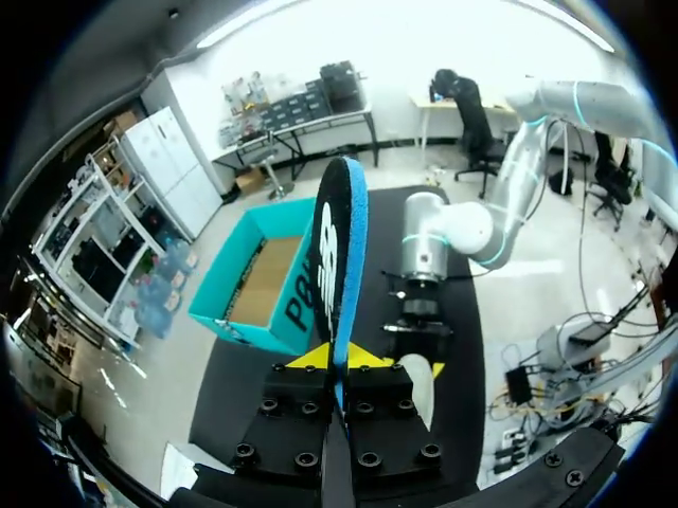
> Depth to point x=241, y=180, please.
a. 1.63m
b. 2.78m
b. 2.78m
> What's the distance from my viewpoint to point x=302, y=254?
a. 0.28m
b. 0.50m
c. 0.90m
b. 0.50m
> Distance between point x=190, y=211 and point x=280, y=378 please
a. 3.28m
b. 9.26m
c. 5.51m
a. 3.28m
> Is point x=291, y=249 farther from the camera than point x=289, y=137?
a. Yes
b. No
b. No
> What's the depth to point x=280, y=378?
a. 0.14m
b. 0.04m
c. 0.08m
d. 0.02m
c. 0.08m
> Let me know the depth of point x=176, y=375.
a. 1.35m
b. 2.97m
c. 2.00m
a. 1.35m
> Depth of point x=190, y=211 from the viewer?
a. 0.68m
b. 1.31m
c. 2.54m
c. 2.54m
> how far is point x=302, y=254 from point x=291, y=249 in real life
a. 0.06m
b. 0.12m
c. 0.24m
c. 0.24m
